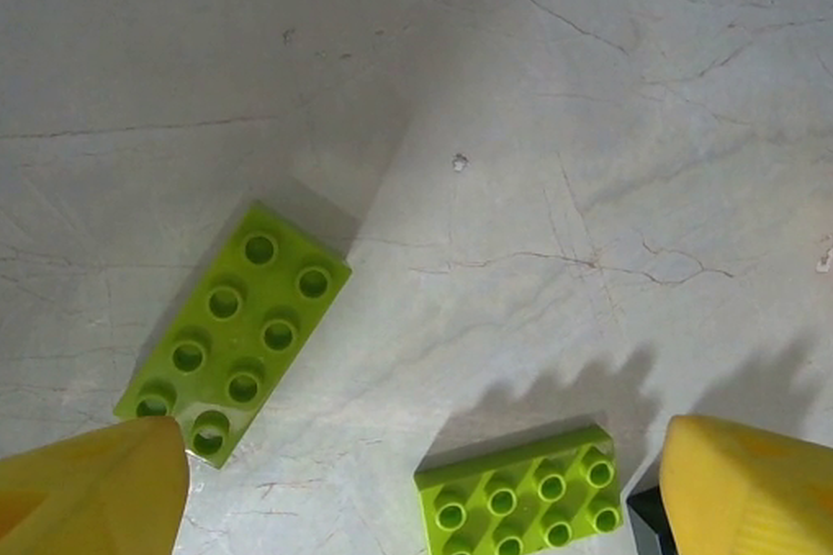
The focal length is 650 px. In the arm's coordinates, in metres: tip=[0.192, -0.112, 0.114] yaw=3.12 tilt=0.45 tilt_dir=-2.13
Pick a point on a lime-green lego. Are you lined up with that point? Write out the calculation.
Lime-green lego: pixel (251, 313)
Going straight down, the gripper lands at: (340, 306)
Gap right in the picture ≈ -0.025 m
Gap up in the picture ≈ 0.004 m
Picture right, in the arm's axes = (cos(yaw), sin(yaw)) = (cos(3.12), sin(3.12)) = (-1.000, 0.022)
Picture up, in the arm's axes = (-sin(yaw), cos(yaw)) = (-0.022, -1.000)
Move = gap right × picture right + gap up × picture up = -0.025 × (-1.000, 0.022) + 0.004 × (-0.022, -1.000) = (0.025, -0.005) m
Goal = tip + move = (0.192, -0.112) + (0.025, -0.005) = (0.217, -0.117) m
Length of the move = √(0.025² + (-0.005)²) = 0.025 m
Lined up (within 0.02 m)? 0.025 ≥ 0.02, so no
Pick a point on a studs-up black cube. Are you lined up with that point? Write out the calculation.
Studs-up black cube: pixel (658, 554)
Going straight down, the gripper lands at: (340, 306)
Gap right in the picture ≈ 0.097 m
Gap up in the picture ≈ -0.081 m
Picture right, in the arm's axes = (cos(yaw), sin(yaw)) = (cos(3.12), sin(3.12)) = (-1.000, 0.022)
Picture up, in the arm's axes = (-sin(yaw), cos(yaw)) = (-0.022, -1.000)
Move = gap right × picture right + gap up × picture up = 0.097 × (-1.000, 0.022) + (-0.081) × (-0.022, -1.000) = (-0.095, 0.083) m
Goal = tip + move = (0.192, -0.112) + (-0.095, 0.083) = (0.097, -0.029) m
Length of the move = √((-0.095)² + 0.083²) = 0.126 m
Lined up (within 0.02 m)? 0.126 ≥ 0.02, so no
